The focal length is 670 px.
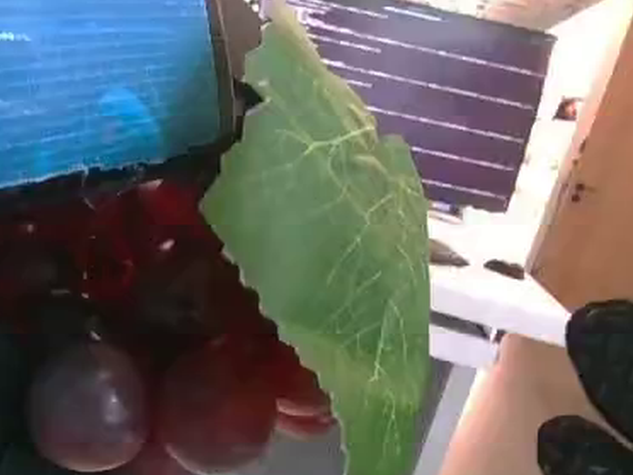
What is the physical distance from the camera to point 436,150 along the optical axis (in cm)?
145.2

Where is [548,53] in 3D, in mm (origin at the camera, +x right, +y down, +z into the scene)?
(446, -355, 1390)

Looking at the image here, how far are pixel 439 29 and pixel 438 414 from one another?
84.3cm

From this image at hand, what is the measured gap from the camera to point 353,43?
1400 millimetres

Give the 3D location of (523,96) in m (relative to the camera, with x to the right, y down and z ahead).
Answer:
(0.406, -0.279, 1.412)

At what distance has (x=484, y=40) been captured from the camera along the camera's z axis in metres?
1.391

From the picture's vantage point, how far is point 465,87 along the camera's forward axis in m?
1.416

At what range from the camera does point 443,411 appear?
1.574 m

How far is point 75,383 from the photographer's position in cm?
10.4

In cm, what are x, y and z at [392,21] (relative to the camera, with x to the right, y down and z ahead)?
(14.6, -42.8, 138.8)

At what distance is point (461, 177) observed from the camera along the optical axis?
57.61 inches

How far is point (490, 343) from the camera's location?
130.9 cm

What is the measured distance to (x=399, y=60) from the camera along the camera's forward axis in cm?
140.7
